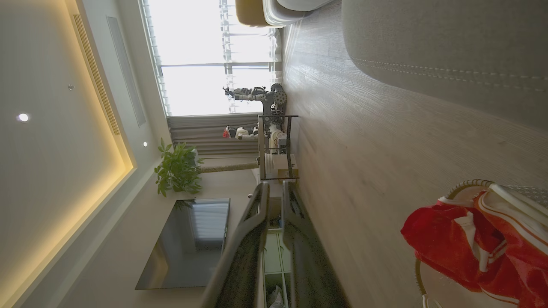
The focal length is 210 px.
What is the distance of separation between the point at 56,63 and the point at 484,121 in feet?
12.25

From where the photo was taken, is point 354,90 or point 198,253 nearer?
point 354,90

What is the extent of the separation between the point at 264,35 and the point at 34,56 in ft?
9.56

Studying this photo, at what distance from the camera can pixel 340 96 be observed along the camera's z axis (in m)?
1.26

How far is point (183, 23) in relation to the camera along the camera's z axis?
341.6 cm

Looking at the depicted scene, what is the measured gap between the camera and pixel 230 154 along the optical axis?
4.24m

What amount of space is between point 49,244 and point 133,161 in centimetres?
155.9

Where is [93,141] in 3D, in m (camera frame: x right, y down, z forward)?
(-2.487, -0.175, 2.898)

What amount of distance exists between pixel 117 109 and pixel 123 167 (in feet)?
3.08

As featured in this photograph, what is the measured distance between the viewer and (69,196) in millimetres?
2502

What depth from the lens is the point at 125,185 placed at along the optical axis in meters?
3.32

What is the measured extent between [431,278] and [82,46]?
403.2 cm

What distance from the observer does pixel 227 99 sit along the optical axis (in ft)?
13.18

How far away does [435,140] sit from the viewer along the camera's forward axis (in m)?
0.59

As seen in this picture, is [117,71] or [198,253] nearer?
[198,253]

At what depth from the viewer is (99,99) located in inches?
118.63

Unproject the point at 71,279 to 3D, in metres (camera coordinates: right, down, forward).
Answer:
(-2.178, 1.356, 2.212)

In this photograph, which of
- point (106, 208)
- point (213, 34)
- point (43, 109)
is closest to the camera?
point (43, 109)

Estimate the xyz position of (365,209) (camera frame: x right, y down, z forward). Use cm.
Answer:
(45.0, 27.0, 103.0)

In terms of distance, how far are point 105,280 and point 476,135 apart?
3.31 meters

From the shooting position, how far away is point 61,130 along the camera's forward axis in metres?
2.44

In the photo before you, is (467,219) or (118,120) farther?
(118,120)

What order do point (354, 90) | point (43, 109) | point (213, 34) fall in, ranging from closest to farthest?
point (354, 90)
point (43, 109)
point (213, 34)
